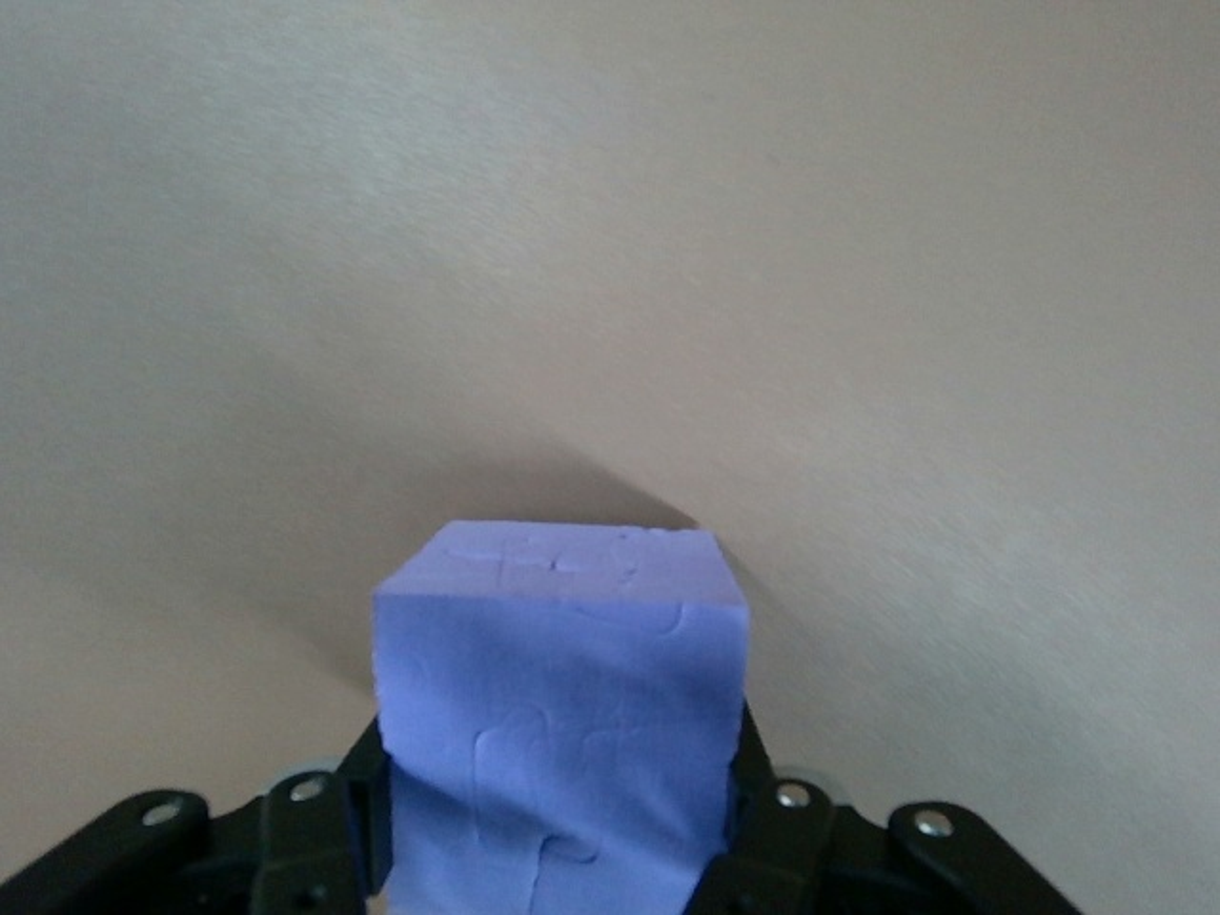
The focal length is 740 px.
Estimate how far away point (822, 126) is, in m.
0.17
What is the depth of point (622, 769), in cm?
11.8
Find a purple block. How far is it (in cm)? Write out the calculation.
Location: (561, 662)
Endpoints: (380, 718), (740, 718)
Size in pixels = 740 - 380 = 360 px
Actual size: about 5.8 cm
Distance from the camera = focal length * actual size / size in pixels = 740 * 5.8 / 360 = 11.9 cm
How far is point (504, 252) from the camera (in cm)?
17.1
